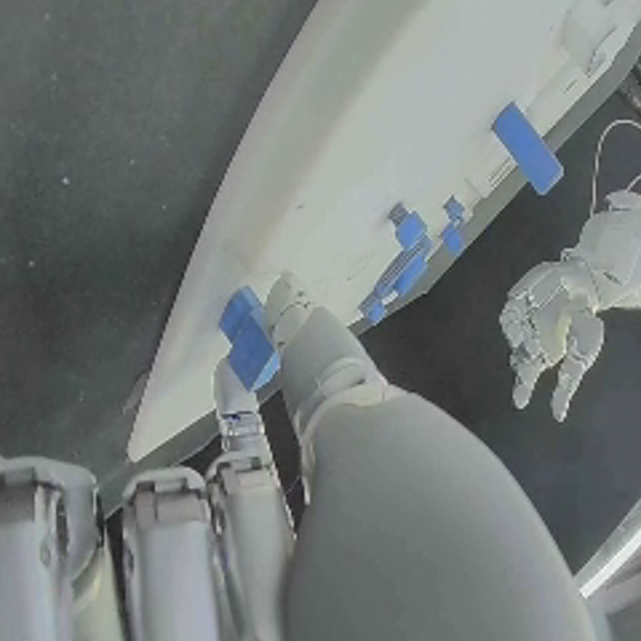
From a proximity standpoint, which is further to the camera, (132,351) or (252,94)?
(132,351)

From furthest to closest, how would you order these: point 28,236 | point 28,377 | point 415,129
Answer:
point 415,129 → point 28,377 → point 28,236

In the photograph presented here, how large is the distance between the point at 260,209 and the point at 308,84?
0.097 feet

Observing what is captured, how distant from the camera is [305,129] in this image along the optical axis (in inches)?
3.43

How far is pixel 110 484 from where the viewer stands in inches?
7.08

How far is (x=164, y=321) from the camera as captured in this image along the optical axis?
0.125m

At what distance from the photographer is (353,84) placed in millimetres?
80

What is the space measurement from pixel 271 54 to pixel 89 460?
5.85 inches

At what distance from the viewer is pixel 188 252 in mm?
111

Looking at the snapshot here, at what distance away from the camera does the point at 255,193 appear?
98 mm

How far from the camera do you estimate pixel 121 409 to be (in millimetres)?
139

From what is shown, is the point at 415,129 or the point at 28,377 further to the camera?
the point at 415,129

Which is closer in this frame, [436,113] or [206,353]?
[436,113]

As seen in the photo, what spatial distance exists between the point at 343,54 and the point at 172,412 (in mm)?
150

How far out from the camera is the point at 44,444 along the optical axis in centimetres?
10.4

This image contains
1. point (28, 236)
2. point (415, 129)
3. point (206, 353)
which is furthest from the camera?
point (206, 353)

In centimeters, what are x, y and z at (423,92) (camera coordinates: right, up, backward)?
(2.8, 5.4, -9.8)

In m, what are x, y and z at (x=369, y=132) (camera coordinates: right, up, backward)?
(0.013, 0.042, -0.096)

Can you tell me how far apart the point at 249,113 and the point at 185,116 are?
0.062 ft

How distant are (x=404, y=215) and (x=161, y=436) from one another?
0.152 meters

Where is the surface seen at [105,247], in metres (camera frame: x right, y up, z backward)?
(-0.053, 0.017, -0.082)

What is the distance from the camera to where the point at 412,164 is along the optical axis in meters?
0.135
